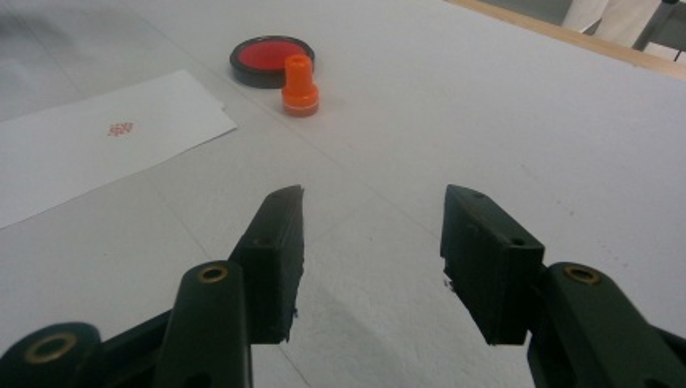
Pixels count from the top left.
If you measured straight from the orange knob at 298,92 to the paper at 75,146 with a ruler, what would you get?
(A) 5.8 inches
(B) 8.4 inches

A

